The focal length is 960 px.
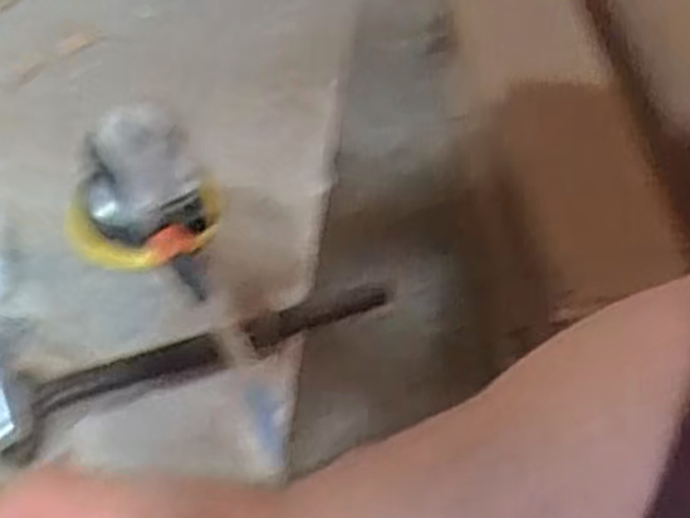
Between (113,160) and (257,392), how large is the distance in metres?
0.21

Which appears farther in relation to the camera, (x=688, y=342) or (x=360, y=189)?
(x=360, y=189)

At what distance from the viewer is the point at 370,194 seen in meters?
1.84

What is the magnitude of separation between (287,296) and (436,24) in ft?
5.30

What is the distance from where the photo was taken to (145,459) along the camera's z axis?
0.64 meters

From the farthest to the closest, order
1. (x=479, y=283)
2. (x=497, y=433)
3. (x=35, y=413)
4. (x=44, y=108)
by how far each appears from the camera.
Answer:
(x=479, y=283), (x=44, y=108), (x=35, y=413), (x=497, y=433)

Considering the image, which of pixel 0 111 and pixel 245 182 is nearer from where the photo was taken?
pixel 245 182

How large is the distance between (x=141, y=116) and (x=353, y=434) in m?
0.90

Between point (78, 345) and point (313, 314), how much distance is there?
0.17 meters

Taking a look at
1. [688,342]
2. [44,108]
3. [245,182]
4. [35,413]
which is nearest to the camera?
[688,342]

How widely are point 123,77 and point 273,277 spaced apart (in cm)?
25.5

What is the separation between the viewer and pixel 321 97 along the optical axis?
93.0cm

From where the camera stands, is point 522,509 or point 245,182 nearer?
point 522,509

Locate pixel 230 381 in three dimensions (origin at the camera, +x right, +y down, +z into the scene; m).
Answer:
(-0.079, 0.085, 0.661)

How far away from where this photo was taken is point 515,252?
167.2 cm

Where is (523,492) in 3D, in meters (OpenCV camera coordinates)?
(0.065, 0.085, 0.351)

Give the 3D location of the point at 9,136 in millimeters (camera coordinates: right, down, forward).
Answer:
(-309, -113, 874)

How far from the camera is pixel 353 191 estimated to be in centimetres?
183.2

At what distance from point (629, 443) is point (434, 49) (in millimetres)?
2005

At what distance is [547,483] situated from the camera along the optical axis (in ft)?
1.16

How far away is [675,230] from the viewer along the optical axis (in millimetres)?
1665

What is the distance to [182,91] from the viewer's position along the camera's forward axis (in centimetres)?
86.7

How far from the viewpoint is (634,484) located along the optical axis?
1.221ft
